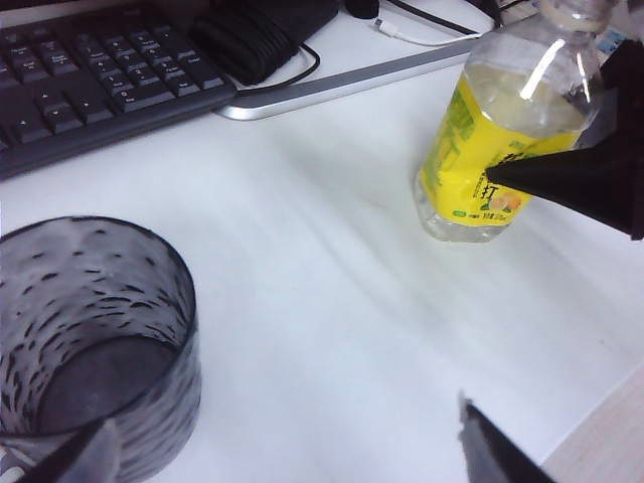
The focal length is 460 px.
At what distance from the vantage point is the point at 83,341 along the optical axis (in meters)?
0.225

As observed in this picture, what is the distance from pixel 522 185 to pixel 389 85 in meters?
0.220

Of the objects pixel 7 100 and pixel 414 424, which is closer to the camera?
pixel 414 424

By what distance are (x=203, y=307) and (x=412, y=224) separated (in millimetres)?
153

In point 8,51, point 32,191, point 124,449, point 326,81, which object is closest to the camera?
point 124,449

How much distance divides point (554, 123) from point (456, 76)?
0.244 metres

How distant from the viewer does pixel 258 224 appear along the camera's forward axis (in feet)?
0.986

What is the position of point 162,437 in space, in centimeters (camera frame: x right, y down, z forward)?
(-6.4, 7.4, 17.4)

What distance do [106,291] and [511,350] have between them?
8.85 inches

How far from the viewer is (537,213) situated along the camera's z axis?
351mm

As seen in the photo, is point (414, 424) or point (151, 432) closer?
point (151, 432)

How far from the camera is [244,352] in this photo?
247mm

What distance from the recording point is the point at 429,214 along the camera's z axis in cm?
31.0

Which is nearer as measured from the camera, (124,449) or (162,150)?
(124,449)

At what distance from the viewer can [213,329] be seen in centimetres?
25.2

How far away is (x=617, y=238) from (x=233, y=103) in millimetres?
311

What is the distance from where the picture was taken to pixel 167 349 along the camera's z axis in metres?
0.238

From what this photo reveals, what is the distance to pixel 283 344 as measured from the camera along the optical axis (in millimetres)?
253

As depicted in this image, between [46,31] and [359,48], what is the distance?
0.263 metres

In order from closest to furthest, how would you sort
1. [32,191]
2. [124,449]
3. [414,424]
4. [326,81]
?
[124,449] → [414,424] → [32,191] → [326,81]

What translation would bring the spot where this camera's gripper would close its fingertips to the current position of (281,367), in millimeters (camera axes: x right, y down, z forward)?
(-17, 29, 150)

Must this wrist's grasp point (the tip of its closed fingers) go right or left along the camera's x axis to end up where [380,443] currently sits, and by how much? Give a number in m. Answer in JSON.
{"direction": "right", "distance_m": 0.034}

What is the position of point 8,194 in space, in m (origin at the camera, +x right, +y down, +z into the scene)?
(-0.198, -0.029, 0.281)

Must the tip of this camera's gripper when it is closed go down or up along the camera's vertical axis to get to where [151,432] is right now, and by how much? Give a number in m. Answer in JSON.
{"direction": "down", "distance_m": 0.029}

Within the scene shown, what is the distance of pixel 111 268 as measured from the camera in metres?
0.192

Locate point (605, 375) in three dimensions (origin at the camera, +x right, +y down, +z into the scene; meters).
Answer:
(0.165, 0.080, 0.276)

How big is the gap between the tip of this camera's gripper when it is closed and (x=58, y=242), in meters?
0.125
